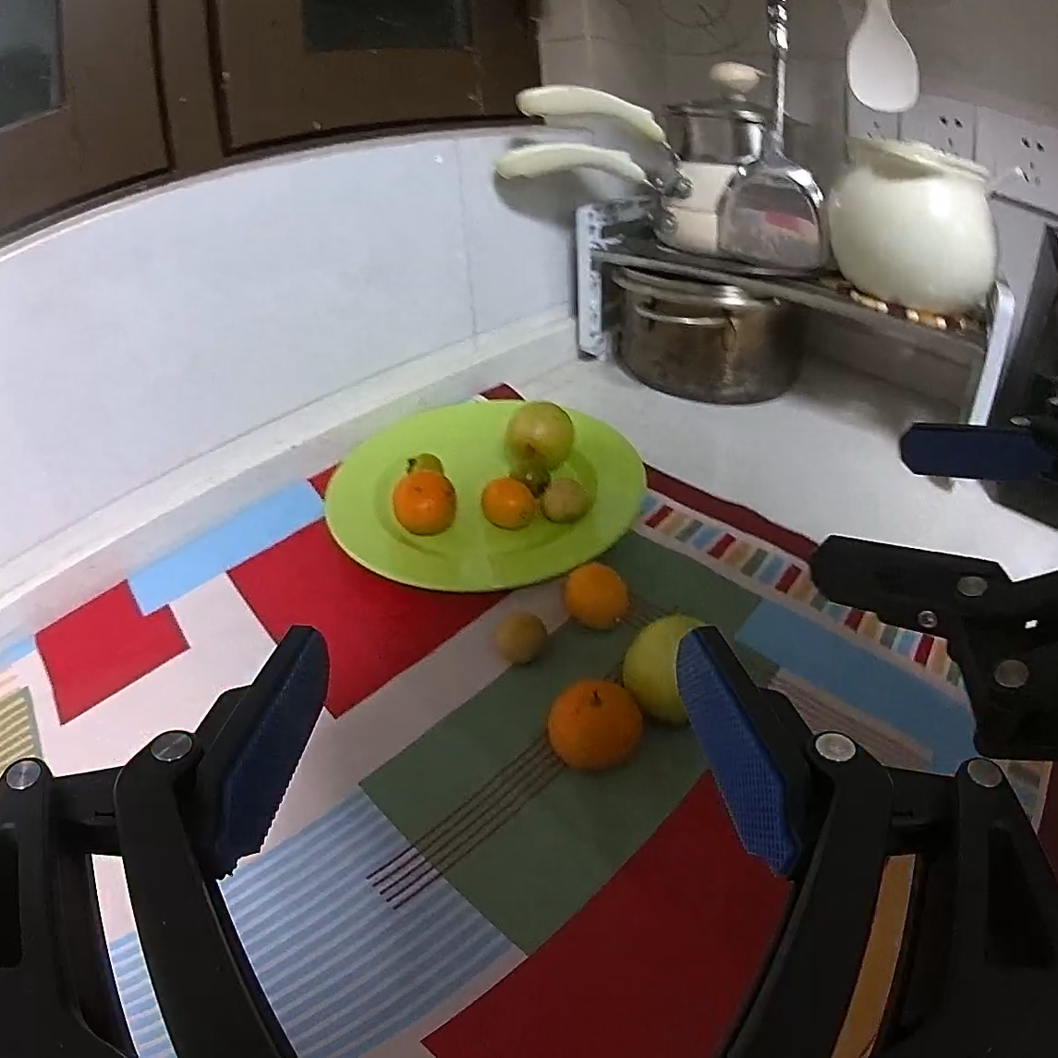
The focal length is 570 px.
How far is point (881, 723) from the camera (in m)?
0.221
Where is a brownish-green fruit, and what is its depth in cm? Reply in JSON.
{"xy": [542, 430], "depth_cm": 39.1}
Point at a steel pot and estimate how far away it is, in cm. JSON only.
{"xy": [706, 342], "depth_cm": 46.7}
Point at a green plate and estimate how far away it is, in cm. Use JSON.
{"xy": [475, 555], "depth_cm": 34.6}
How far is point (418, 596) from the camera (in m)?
0.330
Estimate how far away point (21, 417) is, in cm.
26.2
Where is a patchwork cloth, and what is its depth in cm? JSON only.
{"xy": [444, 893], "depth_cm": 18.5}
